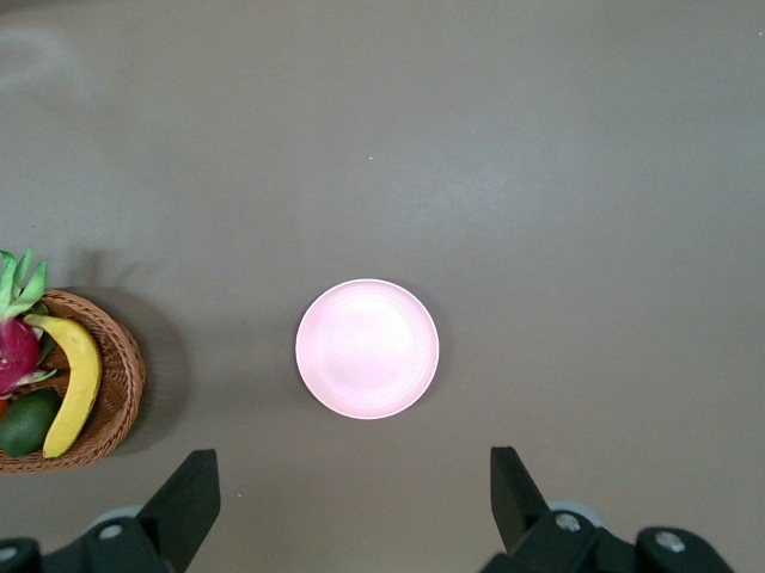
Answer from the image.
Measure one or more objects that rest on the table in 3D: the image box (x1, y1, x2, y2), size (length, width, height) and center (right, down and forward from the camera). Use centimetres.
1. pink plate: [296, 279, 439, 419], [19.4, 19.1, 2.0], [-2.1, 8.8, 65.6] cm

